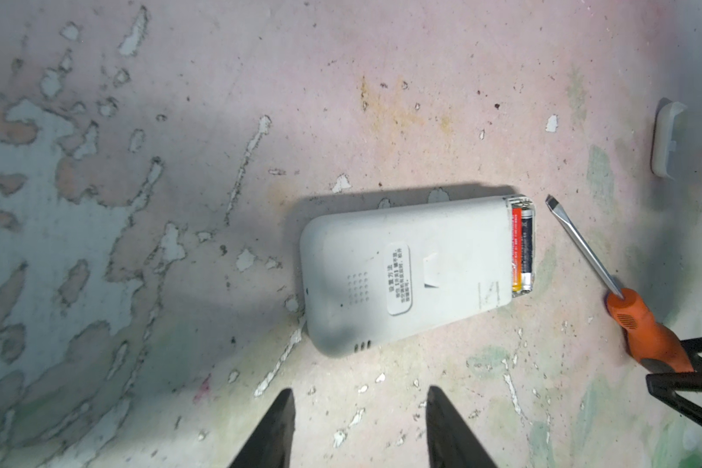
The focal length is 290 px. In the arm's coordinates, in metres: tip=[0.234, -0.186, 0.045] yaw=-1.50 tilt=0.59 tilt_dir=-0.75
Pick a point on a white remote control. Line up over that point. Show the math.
White remote control: pixel (403, 272)
Spot straight below the gripper: (317, 350)
Gap right in the image ≈ 0.034 m
Gap up in the image ≈ 0.032 m
Image right, in the arm's axes = (cos(yaw), sin(yaw)) = (cos(-1.50), sin(-1.50)) = (0.071, -0.997)
Image up, in the arm's axes = (-sin(yaw), cos(yaw)) = (0.997, 0.071)
Move = gap right · image right + gap up · image up = 0.034 · (0.071, -0.997) + 0.032 · (0.997, 0.071) = (0.034, -0.032) m
New position = tip + move = (0.234, -0.186) + (0.034, -0.032) = (0.268, -0.218) m
Length of the move = √(0.034² + (-0.032)²) = 0.047 m
Already lined up (within 0.02 m)? 0.047 ≥ 0.02, so no
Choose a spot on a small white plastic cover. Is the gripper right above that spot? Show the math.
Small white plastic cover: pixel (666, 139)
Spot straight below the gripper: (317, 350)
Gap right in the image ≈ 0.290 m
Gap up in the image ≈ 0.109 m
Image right, in the arm's axes = (cos(yaw), sin(yaw)) = (cos(-1.50), sin(-1.50)) = (0.071, -0.997)
Image up, in the arm's axes = (-sin(yaw), cos(yaw)) = (0.997, 0.071)
Move = gap right · image right + gap up · image up = 0.290 · (0.071, -0.997) + 0.109 · (0.997, 0.071) = (0.129, -0.281) m
New position = tip + move = (0.234, -0.186) + (0.129, -0.281) = (0.363, -0.467) m
Length of the move = √(0.129² + (-0.281)²) = 0.309 m
Lined up (within 0.02 m)? 0.309 ≥ 0.02, so no
